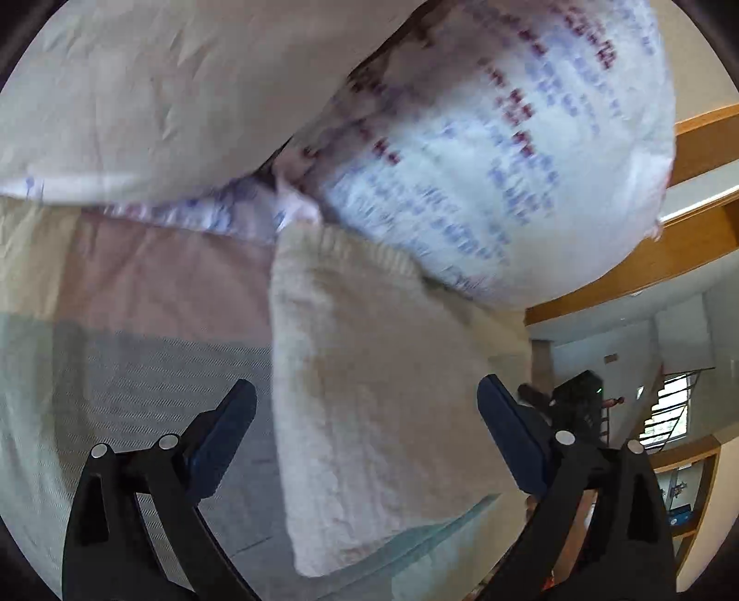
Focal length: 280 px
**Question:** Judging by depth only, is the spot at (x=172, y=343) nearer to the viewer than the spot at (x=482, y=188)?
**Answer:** Yes.

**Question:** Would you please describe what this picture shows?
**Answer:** A gripper with two dark-padded fingers is held over a cream knitted cloth lying on a bed with a checked cover, next to a plain pale pillow and a white pillow with a blue and red print, with part of a room visible at the right.

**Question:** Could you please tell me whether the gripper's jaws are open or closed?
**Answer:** They are open.

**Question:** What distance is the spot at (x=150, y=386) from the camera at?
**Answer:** 10.2 cm.

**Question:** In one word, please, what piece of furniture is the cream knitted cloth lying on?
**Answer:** Bed

